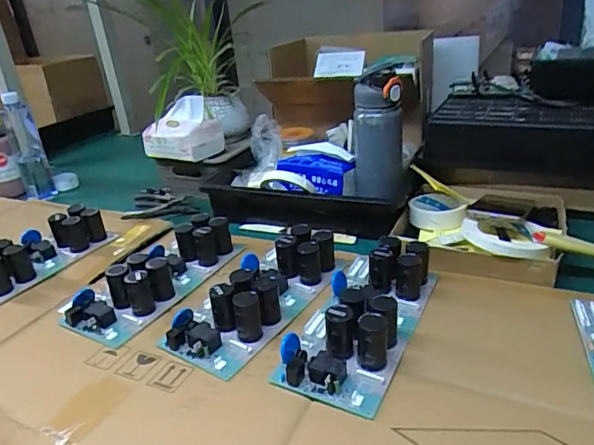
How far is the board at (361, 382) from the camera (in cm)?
53.8
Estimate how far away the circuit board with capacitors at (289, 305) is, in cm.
59.3
